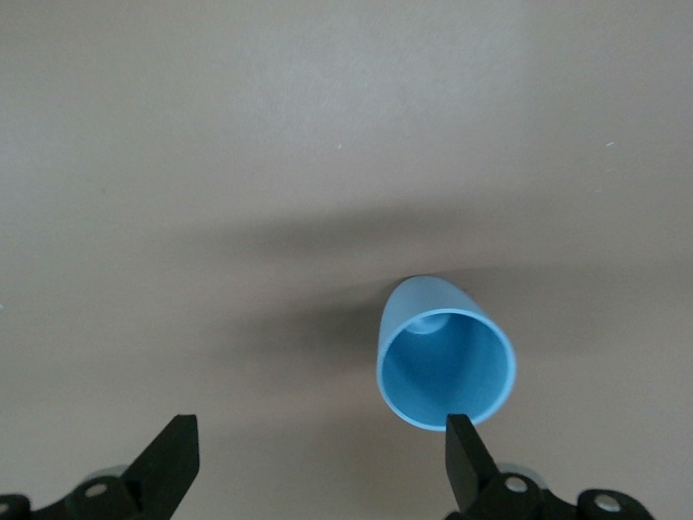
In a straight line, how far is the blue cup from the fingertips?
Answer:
0.171 metres from the fingertips.
